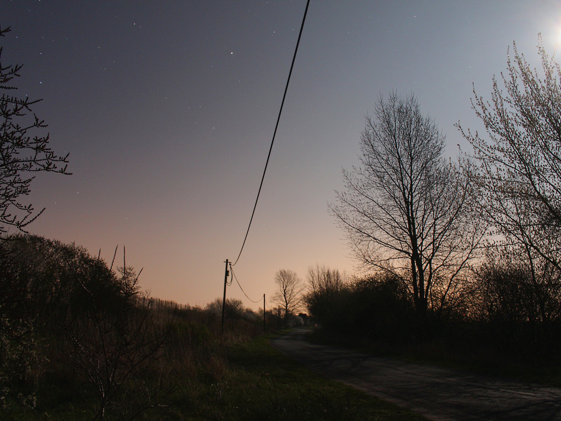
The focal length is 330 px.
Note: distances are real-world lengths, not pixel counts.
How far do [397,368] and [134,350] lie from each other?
10.3m

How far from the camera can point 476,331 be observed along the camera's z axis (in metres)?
13.2

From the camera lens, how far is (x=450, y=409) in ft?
19.2

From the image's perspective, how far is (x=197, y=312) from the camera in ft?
116

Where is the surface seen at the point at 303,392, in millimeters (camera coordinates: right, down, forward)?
(516, 4040, 7340)

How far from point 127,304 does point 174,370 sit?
7.56 m

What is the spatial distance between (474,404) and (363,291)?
57.8ft

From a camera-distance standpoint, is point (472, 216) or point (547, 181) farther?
point (472, 216)

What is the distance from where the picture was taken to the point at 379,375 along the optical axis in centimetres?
1006

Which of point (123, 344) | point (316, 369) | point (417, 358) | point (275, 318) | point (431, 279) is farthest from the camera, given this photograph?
point (275, 318)

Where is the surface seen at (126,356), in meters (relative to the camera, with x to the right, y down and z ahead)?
(-1.82, 1.73, 4.03)

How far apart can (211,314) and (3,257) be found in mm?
32376

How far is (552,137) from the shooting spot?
9773 millimetres

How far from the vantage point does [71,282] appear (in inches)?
737

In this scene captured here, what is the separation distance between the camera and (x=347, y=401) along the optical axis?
6054 millimetres

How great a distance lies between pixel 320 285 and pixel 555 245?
128 feet

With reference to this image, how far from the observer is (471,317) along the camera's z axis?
1420 centimetres

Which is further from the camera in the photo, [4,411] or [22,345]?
[4,411]

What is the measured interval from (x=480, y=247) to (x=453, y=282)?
290 centimetres

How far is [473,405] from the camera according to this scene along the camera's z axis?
6.01 metres

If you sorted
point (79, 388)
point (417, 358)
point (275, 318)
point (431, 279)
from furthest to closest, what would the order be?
point (275, 318)
point (431, 279)
point (417, 358)
point (79, 388)

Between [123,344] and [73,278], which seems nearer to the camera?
[123,344]

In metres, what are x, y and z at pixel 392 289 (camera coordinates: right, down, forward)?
(7.23, 5.12, 21.13)
